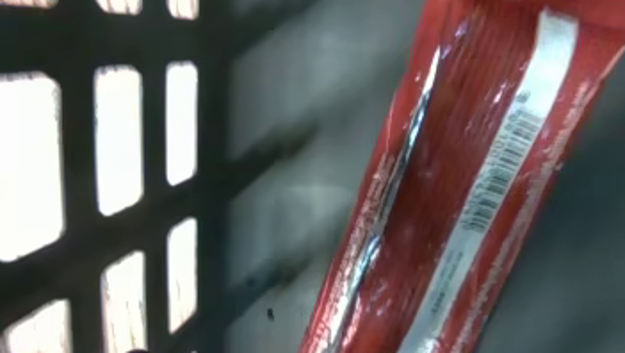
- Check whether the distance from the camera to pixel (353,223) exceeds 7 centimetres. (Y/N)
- Y
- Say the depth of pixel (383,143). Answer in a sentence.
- Its depth is about 15 centimetres.
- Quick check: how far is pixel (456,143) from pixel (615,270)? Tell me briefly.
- approx 6 centimetres
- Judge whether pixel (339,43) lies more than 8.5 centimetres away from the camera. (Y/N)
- Y
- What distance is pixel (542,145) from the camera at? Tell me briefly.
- Around 13 centimetres.
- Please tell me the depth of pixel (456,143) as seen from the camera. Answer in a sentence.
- Its depth is about 14 centimetres.
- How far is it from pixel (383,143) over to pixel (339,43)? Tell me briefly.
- About 3 centimetres, straight-line.
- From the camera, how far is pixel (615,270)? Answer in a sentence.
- I'd estimate 15 centimetres.
